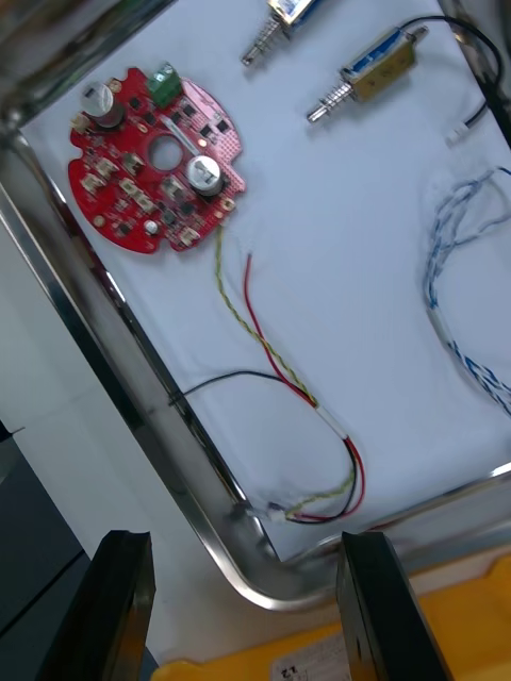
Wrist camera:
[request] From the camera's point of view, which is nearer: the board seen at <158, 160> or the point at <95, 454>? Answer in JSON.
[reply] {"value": "board seen at <158, 160>"}
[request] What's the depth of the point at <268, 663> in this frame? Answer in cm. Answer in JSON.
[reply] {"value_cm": 26.5}
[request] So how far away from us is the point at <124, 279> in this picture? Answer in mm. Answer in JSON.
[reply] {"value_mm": 241}
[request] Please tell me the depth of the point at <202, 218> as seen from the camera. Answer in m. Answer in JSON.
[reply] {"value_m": 0.217}
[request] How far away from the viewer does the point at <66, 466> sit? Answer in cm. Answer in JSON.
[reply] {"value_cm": 28.0}
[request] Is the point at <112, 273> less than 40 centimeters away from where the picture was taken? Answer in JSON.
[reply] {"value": true}
